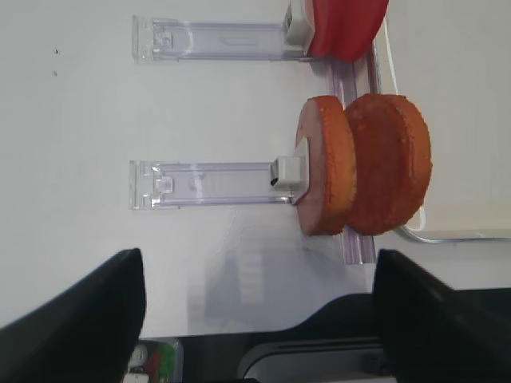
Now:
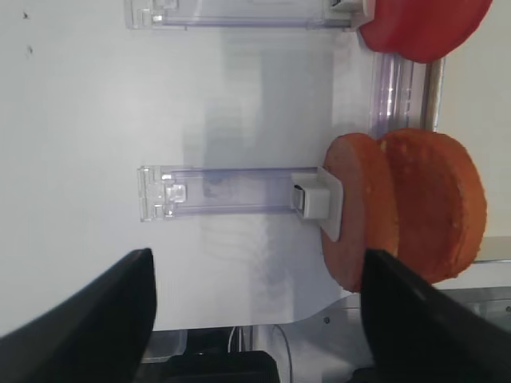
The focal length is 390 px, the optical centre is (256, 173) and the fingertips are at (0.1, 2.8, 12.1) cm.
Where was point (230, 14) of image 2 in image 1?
[212, 51]
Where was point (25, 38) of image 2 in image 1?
[53, 66]
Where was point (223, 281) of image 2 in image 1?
[210, 278]
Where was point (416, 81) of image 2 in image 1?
[361, 89]
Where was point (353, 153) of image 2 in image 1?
[315, 106]
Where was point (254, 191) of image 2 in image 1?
[235, 185]
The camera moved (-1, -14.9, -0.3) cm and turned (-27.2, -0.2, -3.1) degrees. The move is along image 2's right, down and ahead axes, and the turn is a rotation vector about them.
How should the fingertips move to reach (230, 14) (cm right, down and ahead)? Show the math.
In image 1: (212, 51)
Lens distortion: small
With the camera's turn undone = (212, 51) rotated by (27.2, 0.2, 3.1) degrees = (214, -214)
Disparity in y = -214 - 14 = -228 px
Pixels from centre = -214 - 173 = -387 px
Depth = (focal length * move down - pixels from centre * move ahead) / disparity = (390 * (-14.9) - (-387) * (-0.3)) / (-228) = (-5811 - 116.1) / (-228) = -5927.1 / (-228) = 26.0 cm
Right of the camera = (x - centre x) * depth / focal length = (230 - 256) * 26.0 / 390 = -1.7 cm
Down from the camera = (y - centre y) * depth / focal length = (14 - 173) * 26.0 / 390 = -10.6 cm
From the fingertips = (right, down, depth) - fingertips = (-1.7, -10.6, 26.0) - (0.1, 2.8, 12.1) = (-1.8, -13.4, 13.9) cm
Would the fingertips close on that exact spot? no
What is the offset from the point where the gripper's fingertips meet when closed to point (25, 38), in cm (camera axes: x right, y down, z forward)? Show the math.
In image 1: (53, 66)
Lens distortion: small
With the camera's turn undone = (53, 66) rotated by (27.2, 0.2, 3.1) degrees = (4, -201)
Disparity in y = -201 - 38 = -239 px
Pixels from centre = -201 - 173 = -374 px
Depth = (focal length * move down - pixels from centre * move ahead) / disparity = (390 * (-14.9) - (-374) * (-0.3)) / (-239) = (-5811 - 112.2) / (-239) = -5923.2 / (-239) = 24.8 cm
Right of the camera: about -14.5 cm
Down from the camera: about -8.5 cm
From the fingertips = (right, down, depth) - fingertips = (-14.5, -8.5, 24.8) - (0.1, 2.8, 12.1) = (-14.6, -11.3, 12.7) cm
Would the fingertips close on that exact spot? no
